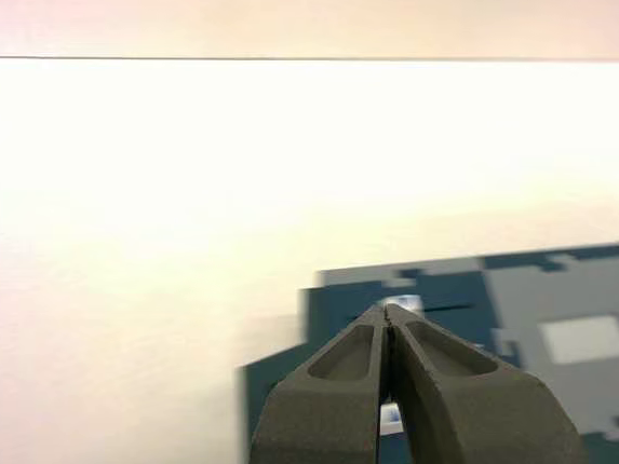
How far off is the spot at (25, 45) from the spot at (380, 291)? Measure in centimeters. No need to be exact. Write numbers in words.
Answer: Forty-four centimetres.
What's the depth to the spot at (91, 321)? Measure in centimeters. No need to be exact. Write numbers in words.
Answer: Thirty-five centimetres.
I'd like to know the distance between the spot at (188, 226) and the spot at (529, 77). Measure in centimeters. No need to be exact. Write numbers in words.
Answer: Forty centimetres.
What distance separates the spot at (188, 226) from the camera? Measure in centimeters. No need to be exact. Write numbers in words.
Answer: Forty centimetres.
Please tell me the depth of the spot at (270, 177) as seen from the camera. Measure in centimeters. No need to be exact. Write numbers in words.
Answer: Forty-three centimetres.
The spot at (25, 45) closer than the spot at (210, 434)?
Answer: No.
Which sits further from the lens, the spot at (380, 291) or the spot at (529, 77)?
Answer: The spot at (529, 77).
